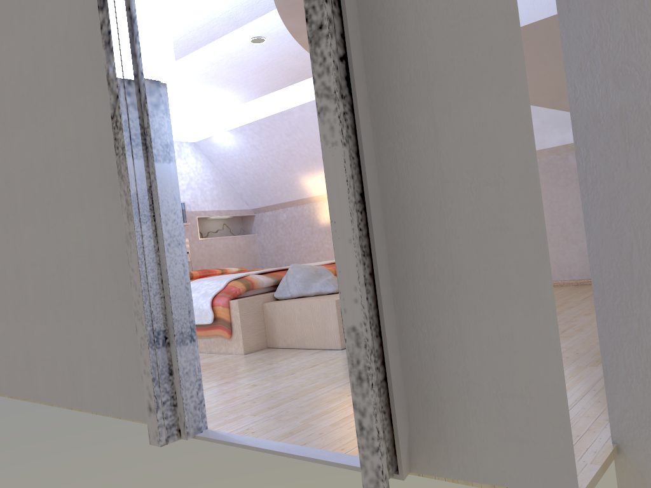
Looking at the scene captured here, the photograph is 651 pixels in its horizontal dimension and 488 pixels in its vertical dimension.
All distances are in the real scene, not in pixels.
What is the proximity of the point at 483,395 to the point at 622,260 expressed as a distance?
0.52 m

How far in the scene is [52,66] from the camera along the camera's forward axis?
2.66 m

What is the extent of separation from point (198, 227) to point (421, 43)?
649 cm

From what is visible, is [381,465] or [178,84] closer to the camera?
[381,465]

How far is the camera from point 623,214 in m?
1.47

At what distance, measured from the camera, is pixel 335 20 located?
1502 millimetres

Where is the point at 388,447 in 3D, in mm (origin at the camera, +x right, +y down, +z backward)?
(168, 540, -1494)

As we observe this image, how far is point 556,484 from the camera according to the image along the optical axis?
1.27 m

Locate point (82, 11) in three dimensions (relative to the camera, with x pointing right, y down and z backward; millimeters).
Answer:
(-1057, -1013, -2450)

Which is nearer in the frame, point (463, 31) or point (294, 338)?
point (463, 31)

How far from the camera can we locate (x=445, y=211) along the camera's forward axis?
1.40m

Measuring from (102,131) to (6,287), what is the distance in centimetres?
137

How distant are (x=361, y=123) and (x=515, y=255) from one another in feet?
1.72

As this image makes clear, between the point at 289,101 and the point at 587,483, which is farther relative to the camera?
the point at 289,101

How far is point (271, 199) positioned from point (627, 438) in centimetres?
637

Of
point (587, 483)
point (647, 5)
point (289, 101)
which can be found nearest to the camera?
point (587, 483)

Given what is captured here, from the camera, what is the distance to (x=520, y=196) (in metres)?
1.28

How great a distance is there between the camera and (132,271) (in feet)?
6.63

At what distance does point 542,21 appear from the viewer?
14.6 feet

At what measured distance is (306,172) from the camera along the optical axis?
690cm

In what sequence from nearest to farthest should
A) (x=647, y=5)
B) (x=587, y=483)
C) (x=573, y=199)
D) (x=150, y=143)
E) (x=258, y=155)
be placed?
(x=587, y=483) < (x=647, y=5) < (x=150, y=143) < (x=573, y=199) < (x=258, y=155)

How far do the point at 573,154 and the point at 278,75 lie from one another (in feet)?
9.54

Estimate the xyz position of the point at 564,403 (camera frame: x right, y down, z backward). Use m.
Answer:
(0.53, 0.35, -1.25)
